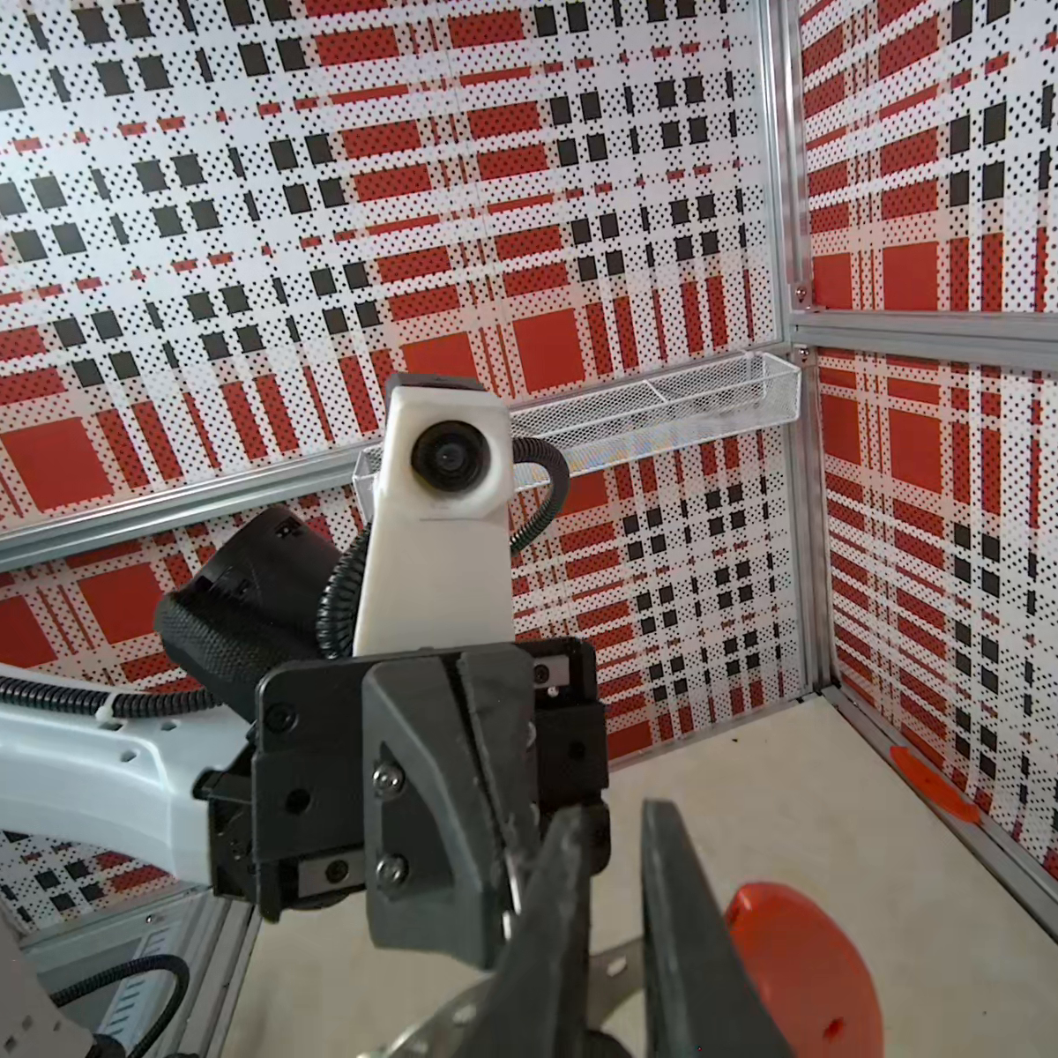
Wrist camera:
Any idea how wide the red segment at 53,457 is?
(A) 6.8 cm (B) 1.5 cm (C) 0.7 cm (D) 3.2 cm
(A)
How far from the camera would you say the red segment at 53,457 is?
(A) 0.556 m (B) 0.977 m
(A)
